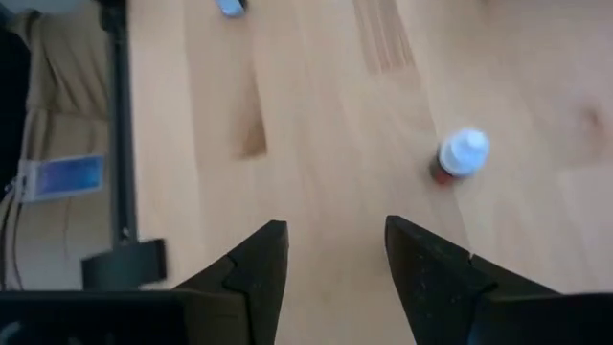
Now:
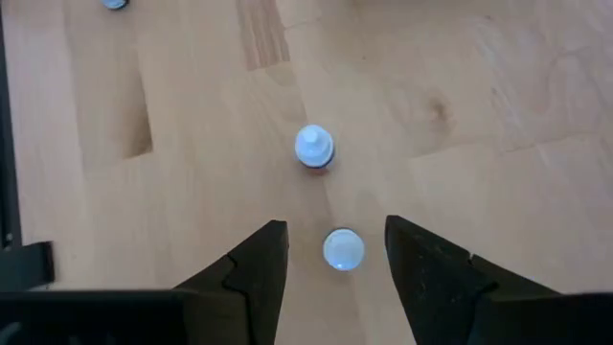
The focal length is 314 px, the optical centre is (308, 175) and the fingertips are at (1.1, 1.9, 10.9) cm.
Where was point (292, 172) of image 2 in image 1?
[418, 181]
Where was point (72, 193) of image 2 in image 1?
[186, 192]
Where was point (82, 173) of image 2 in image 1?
[197, 173]
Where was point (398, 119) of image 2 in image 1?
[543, 128]
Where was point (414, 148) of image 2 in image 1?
[563, 160]
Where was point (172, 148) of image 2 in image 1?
[288, 151]
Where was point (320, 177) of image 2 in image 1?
[450, 188]
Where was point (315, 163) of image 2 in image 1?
[460, 170]
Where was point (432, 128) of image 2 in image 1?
[586, 139]
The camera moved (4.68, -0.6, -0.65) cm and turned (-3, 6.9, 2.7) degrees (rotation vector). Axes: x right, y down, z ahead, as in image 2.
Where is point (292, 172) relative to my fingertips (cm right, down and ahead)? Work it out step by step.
In image 1: (418, 181)
Lens distortion: small
With the camera's turn undone = (418, 181) rotated by (3, -6.9, -2.7) degrees = (377, 160)
Shift in x = 377 - 292 = 85 px
Pixels from centre = 377 - 308 = 69 px
Depth = (focal length * move right - pixels from centre * move ahead) / shift = (314 * 4.68 - 69 * (-0.65)) / 85 = (1469.52 - (-44.85)) / 85 = 1514.37 / 85 = 17.8 cm
Right of the camera = (x - centre x) * depth / focal length = (292 - 308) * 17.8 / 314 = -0.9 cm
Down from the camera = (y - centre y) * depth / focal length = (172 - 175) * 17.8 / 314 = -0.2 cm
Offset = (right, down, depth) - fingertips = (-0.9, -0.2, 17.8) - (1.1, 1.9, 10.9) = (-2.0, -2.1, 6.9) cm
Between the fingers? no
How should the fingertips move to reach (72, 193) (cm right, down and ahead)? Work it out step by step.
In image 1: (186, 192)
Lens distortion: small
With the camera's turn undone = (186, 192) rotated by (3, -6.9, -2.7) degrees = (141, 183)
Shift in x = 141 - 72 = 69 px
Pixels from centre = 141 - 308 = -167 px
Depth = (focal length * move right - pixels from centre * move ahead) / shift = (314 * 4.68 - (-167) * (-0.65)) / 69 = (1469.52 - 108.55) / 69 = 1360.97 / 69 = 19.7 cm
Right of the camera: about -15.0 cm
Down from the camera: about 1.1 cm
Offset = (right, down, depth) - fingertips = (-15.0, 1.1, 19.7) - (1.1, 1.9, 10.9) = (-16.1, -0.8, 8.8) cm
Between the fingers? no
